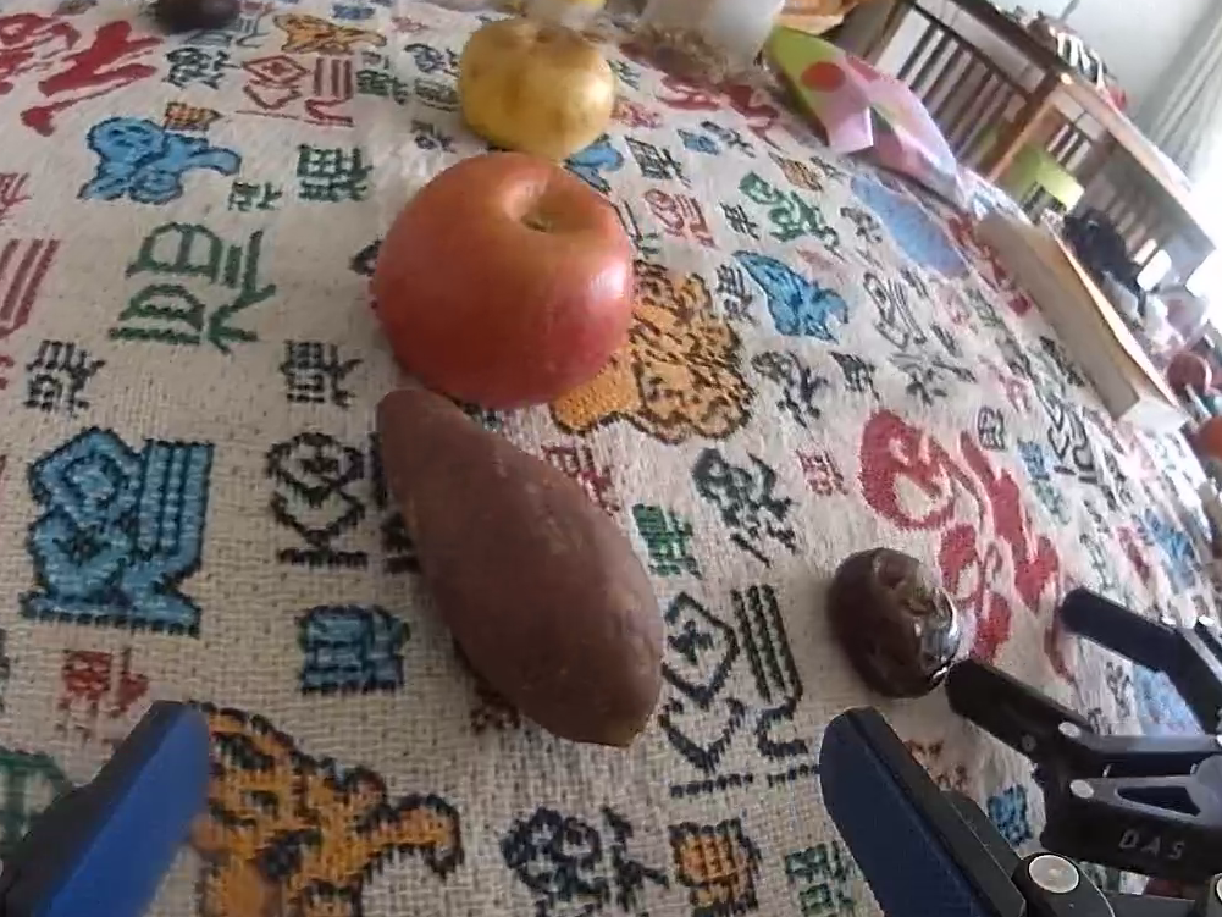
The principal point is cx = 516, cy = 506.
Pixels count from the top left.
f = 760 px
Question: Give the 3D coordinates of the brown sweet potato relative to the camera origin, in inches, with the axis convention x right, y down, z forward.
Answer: (0.0, 0.6, 5.3)

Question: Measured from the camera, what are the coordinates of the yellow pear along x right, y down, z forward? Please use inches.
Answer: (0.4, -6.2, 10.3)

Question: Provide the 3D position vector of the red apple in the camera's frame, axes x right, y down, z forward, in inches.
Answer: (-0.1, -1.9, 6.6)

